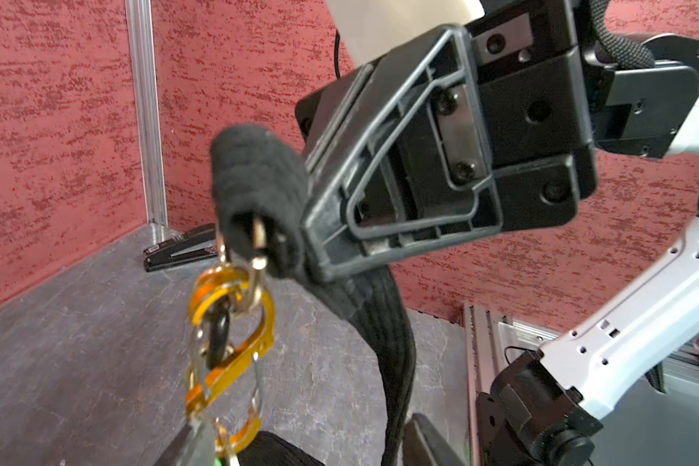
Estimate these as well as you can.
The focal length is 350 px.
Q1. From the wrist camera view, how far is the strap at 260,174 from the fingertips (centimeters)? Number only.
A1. 6.9

